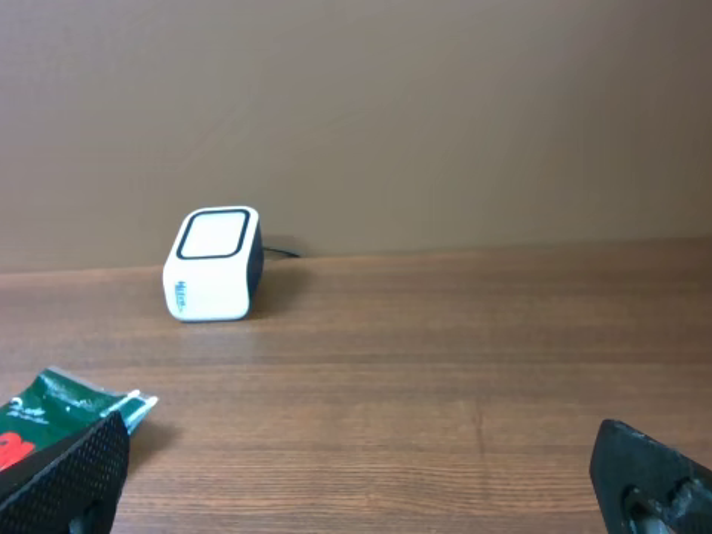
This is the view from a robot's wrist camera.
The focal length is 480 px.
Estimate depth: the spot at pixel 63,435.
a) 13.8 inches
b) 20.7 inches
a
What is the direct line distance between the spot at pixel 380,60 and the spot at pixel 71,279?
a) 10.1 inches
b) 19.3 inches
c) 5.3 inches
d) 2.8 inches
b
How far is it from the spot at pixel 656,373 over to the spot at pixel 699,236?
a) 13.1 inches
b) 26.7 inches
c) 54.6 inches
a
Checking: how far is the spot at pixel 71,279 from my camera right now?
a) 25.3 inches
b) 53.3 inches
a
